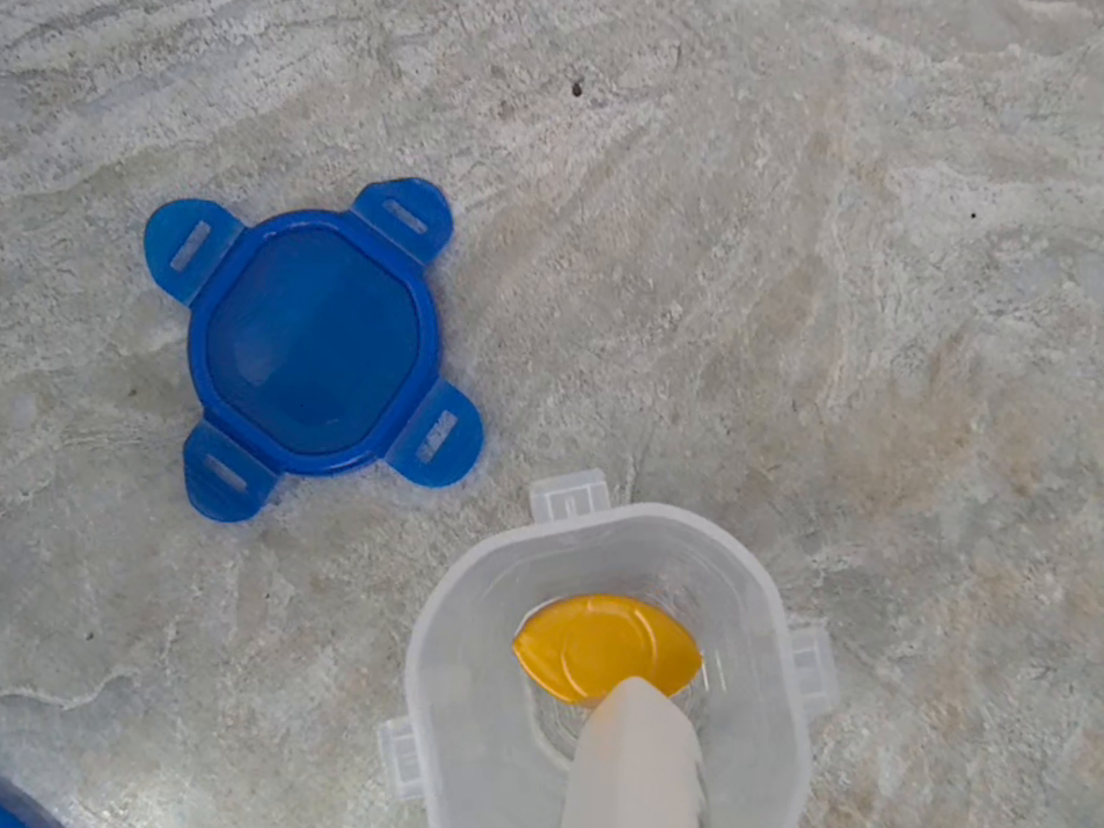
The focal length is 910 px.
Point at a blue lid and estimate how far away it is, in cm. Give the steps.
Position in the image: (325, 395)
Edge pixels: (294, 213), (338, 471)
Size in the image = sqrt((338 - 294)^2 + (471 - 213)^2) = 262 px
True size ≈ 8.6 cm
Depth = focal length * true size / size in the image = 910 * 8.6 / 262 = 29.9 cm
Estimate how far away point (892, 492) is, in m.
0.327
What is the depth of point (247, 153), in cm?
32.7
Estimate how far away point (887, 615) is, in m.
0.324
